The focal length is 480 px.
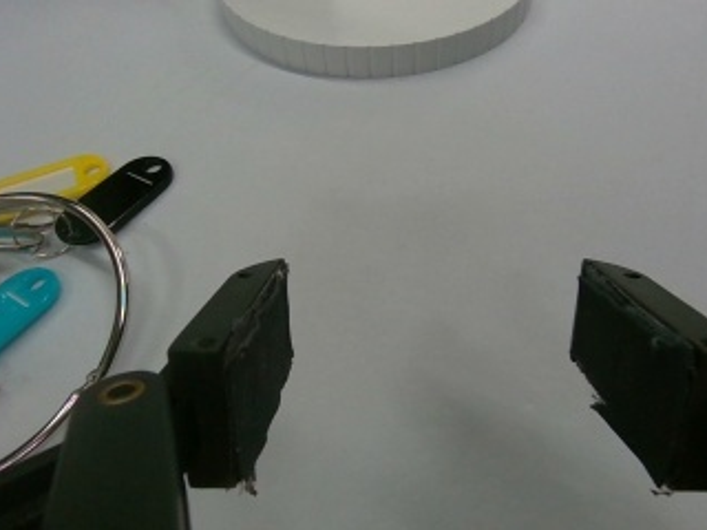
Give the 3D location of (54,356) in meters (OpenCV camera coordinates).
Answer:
(-0.091, 0.028, 0.154)

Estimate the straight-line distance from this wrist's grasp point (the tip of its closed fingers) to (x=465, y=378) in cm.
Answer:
4.2

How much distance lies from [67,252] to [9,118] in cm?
9.2

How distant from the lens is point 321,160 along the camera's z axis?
19.4 cm

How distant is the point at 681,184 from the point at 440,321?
0.364ft

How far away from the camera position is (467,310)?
15.2cm

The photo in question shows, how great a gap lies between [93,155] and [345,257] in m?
0.116

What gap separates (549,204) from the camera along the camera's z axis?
6.79 inches

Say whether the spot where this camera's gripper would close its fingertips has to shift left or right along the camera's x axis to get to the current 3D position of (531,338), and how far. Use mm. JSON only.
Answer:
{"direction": "right", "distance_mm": 37}

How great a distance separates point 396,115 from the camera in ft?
0.673

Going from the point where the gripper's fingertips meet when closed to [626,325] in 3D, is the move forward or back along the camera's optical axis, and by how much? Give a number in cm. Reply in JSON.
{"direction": "back", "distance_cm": 3.4}

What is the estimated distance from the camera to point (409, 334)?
0.489 ft

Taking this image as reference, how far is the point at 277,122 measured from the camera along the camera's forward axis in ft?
0.683

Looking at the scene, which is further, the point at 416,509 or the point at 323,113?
the point at 323,113

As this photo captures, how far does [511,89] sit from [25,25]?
255 mm

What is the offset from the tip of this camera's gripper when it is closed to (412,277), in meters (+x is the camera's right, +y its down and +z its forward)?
(0.002, -0.002, 0.049)

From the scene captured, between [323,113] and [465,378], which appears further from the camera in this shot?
[323,113]

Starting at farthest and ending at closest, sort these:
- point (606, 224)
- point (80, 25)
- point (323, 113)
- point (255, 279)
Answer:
point (80, 25) > point (323, 113) > point (606, 224) > point (255, 279)

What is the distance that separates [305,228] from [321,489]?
87mm

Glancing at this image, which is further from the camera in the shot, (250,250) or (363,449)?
(250,250)

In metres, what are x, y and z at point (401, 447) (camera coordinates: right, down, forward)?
(0.013, 0.050, 0.131)

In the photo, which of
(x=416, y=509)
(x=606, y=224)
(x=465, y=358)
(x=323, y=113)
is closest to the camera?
(x=416, y=509)

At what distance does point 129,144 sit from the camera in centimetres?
20.7

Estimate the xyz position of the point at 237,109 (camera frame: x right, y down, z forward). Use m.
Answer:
(-0.050, -0.068, 0.215)

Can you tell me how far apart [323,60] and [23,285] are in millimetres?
148

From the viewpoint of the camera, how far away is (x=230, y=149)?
20.1 centimetres

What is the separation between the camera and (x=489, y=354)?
143mm
